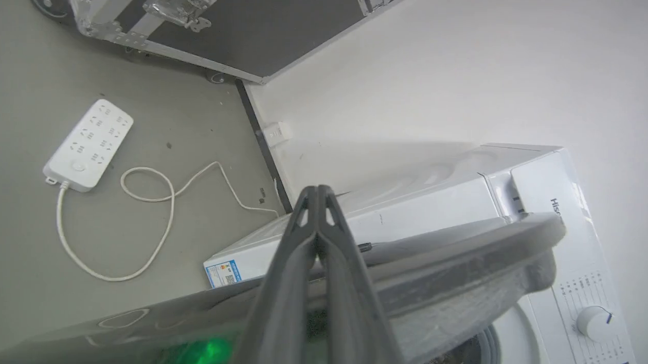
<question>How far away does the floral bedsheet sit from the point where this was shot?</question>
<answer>I can't tell, because I don't see any floral bedsheet.</answer>
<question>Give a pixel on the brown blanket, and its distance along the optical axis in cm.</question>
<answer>I'd need a view that shows the brown blanket, and this one doesn't.</answer>
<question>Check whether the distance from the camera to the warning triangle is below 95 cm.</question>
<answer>I can't see the warning triangle here.</answer>
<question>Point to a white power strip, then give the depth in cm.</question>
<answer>[88, 144], 55 cm</answer>
